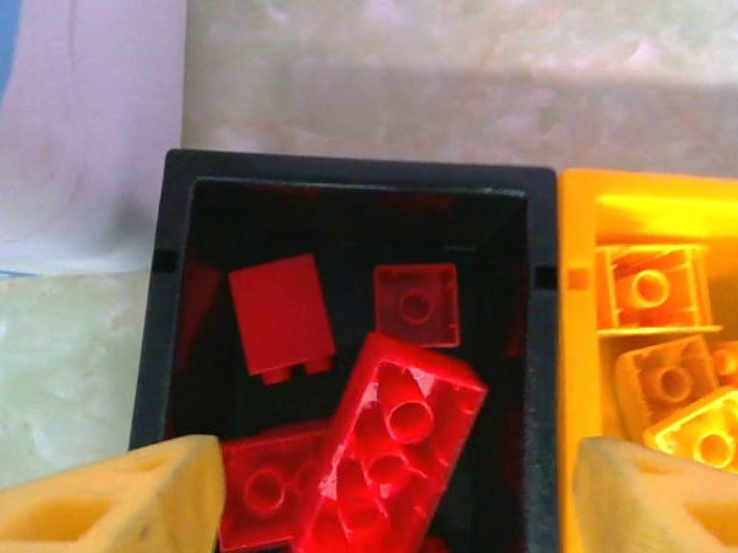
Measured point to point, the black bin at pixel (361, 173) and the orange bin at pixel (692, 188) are 10.4cm apart.
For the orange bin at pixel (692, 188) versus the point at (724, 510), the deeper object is the orange bin at pixel (692, 188).
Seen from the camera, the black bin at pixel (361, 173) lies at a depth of 17.1cm.
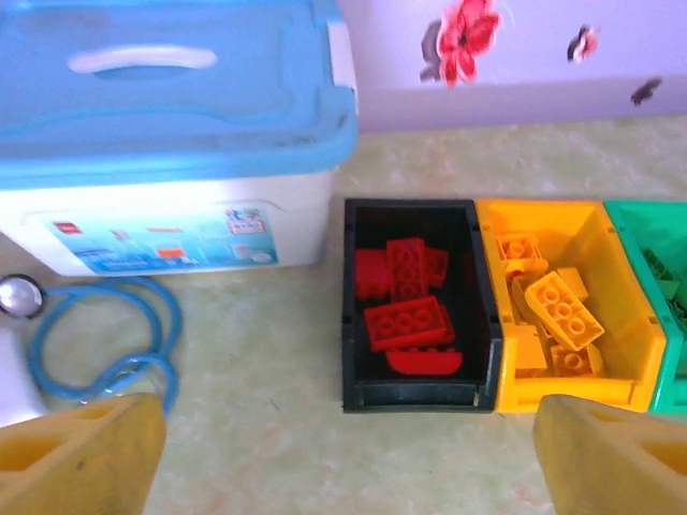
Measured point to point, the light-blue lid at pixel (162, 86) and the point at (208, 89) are 3.6cm apart.
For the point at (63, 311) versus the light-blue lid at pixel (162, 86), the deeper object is the point at (63, 311).
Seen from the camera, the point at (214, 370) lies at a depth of 37.8cm.
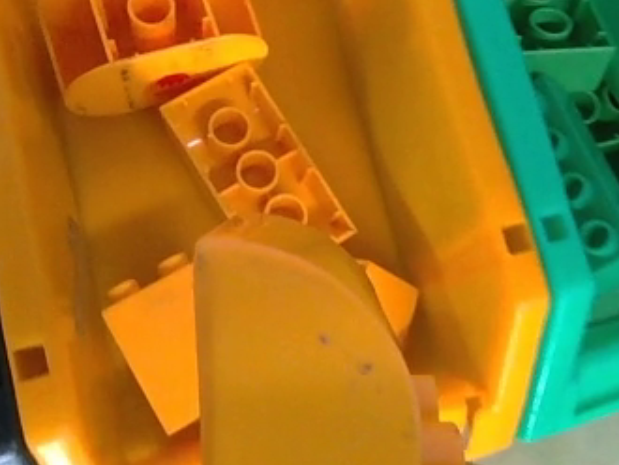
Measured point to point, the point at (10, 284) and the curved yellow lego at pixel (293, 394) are 11.1cm apart.
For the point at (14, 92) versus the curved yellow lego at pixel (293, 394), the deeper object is the point at (14, 92).
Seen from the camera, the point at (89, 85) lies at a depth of 21.2cm.
